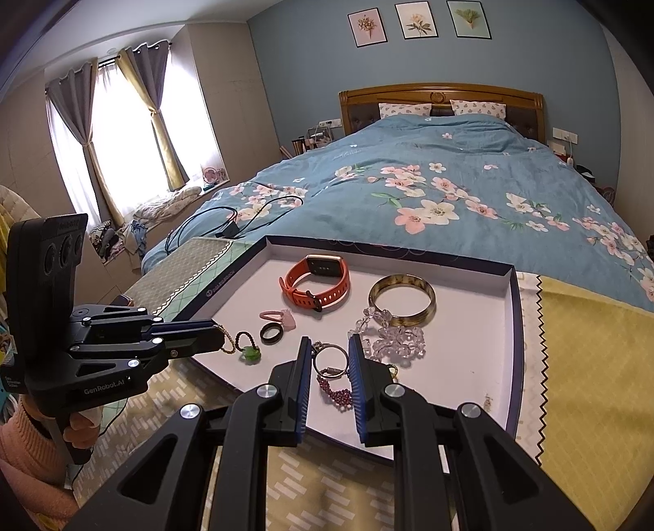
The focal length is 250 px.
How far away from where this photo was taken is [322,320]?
22.9 centimetres

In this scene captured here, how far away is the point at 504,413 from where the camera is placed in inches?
4.58

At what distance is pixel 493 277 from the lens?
7.95 inches

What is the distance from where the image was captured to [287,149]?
2.630m

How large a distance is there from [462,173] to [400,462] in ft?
2.890

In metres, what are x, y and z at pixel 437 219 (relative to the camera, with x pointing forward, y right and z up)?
(0.453, 0.217, 0.125)

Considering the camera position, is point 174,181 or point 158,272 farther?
point 174,181

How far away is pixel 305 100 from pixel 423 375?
2778 millimetres

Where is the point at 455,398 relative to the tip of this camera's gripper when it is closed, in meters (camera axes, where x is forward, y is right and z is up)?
(0.015, 0.086, -0.043)

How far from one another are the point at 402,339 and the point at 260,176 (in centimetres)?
116.3

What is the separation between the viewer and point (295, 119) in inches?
90.85

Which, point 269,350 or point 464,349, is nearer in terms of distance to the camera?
point 464,349

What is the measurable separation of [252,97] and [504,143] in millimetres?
2452

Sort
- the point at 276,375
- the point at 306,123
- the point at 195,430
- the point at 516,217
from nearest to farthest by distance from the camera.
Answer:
the point at 195,430 → the point at 276,375 → the point at 516,217 → the point at 306,123

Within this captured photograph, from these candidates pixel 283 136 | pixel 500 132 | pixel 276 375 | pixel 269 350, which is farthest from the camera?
pixel 283 136

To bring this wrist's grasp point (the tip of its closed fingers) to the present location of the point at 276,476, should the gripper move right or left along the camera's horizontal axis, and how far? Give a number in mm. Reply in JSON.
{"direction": "left", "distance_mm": 35}

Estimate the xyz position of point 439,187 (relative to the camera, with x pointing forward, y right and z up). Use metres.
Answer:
(0.607, 0.304, 0.262)

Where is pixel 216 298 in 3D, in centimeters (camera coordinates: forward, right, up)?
(26.8, -12.9, -1.8)

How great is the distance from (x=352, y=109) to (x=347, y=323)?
2.322 meters

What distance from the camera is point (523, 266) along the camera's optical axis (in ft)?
1.034

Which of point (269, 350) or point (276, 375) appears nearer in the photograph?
point (276, 375)

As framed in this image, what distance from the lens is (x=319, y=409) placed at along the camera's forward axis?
16.2 centimetres

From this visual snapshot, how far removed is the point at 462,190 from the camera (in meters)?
0.603

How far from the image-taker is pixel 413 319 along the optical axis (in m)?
0.197

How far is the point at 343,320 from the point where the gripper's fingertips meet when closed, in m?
0.095

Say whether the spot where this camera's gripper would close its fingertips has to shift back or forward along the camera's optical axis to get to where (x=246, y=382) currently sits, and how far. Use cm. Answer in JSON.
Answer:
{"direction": "forward", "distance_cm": 6.0}

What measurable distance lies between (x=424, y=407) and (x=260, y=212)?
0.818 metres
